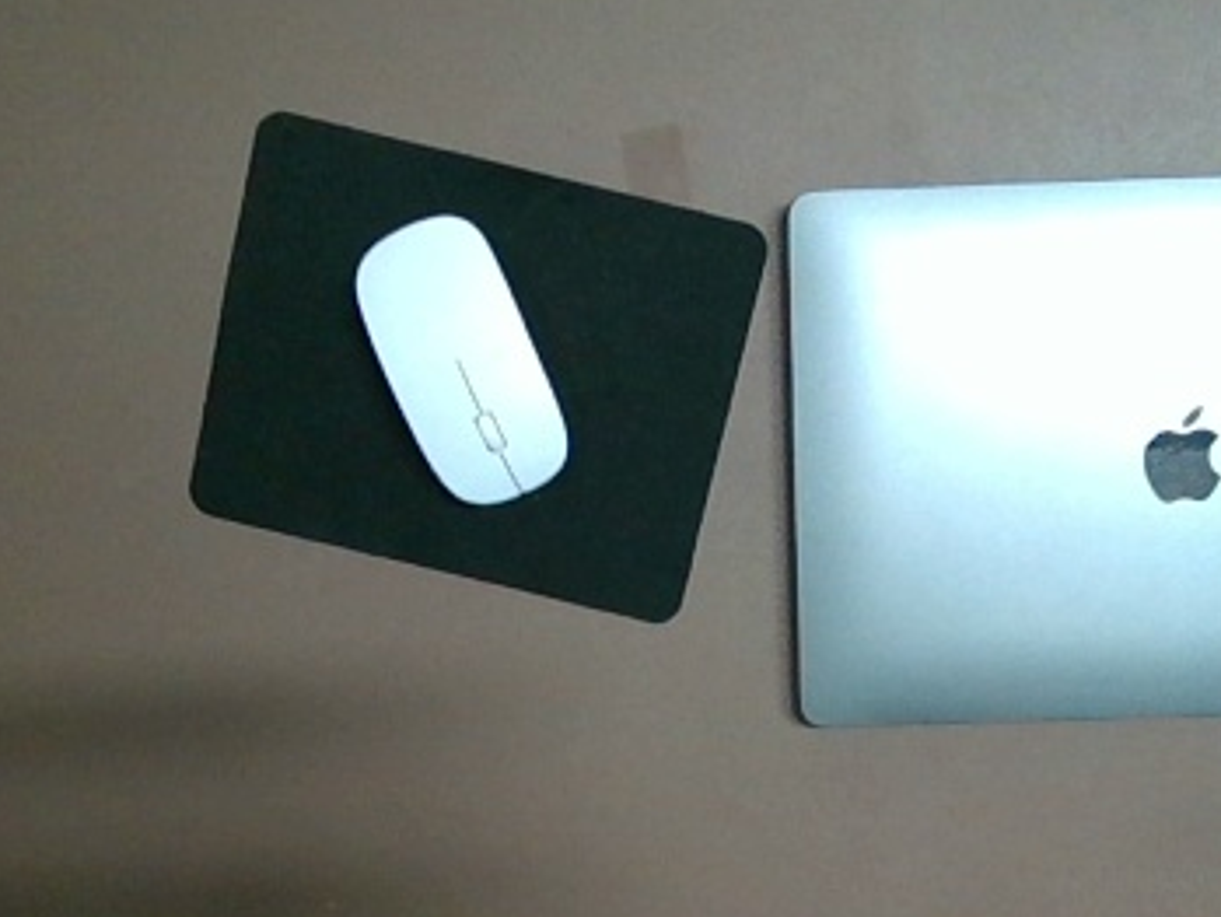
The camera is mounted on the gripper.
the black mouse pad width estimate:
205 millimeters
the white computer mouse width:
55 millimeters
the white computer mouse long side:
108 millimeters
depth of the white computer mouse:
516 millimeters
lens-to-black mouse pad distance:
536 millimeters
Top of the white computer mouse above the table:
24 millimeters
